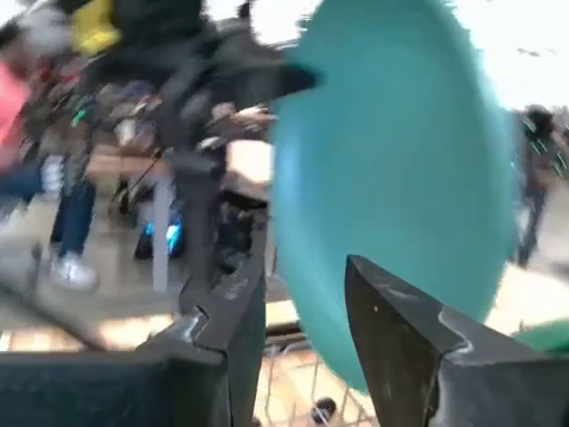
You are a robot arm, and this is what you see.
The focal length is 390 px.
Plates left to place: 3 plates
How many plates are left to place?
3 plates

distance the spot at pixel (283, 153) and the held teal plate located at (398, 178)
(Unit: cm) Return JSON.
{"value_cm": 12.5}

Which is the closer of the two, the held teal plate located at (398, 178) or the spot at pixel (249, 237)? Return JSON.
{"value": "held teal plate located at (398, 178)"}

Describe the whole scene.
A teal, plate-like object is tilted up on its edge in front of a dark gripper, with a wire rack below it. The background is a blurry, busy indoor space with tables, equipment and people.

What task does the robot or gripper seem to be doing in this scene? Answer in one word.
Dishes

Quick one: the spot at pixel (285, 323) nearer the lens than the spot at pixel (283, 153)? Return JSON.
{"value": false}

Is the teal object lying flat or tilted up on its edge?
It is tilted up on its edge.

